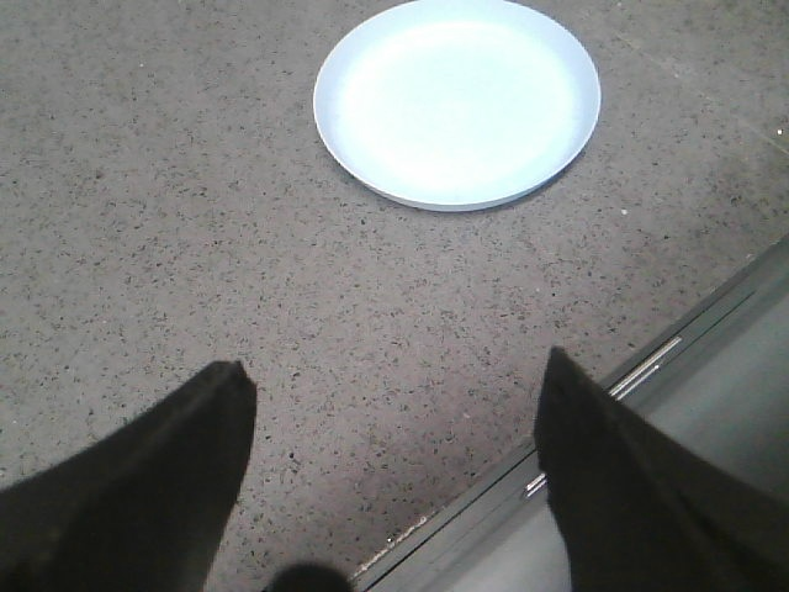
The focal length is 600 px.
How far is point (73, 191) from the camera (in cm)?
39.8
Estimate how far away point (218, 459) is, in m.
0.101
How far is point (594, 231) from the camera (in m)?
0.356
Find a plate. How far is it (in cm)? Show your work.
Pixel: (453, 105)
Opposite edges: (313, 105), (599, 105)
Span in pixels = 599 - 313 = 286 px
Actual span ≈ 18.3 cm
Depth = focal length · actual span / span in pixels = 600 · 18.3 / 286 = 38.4 cm
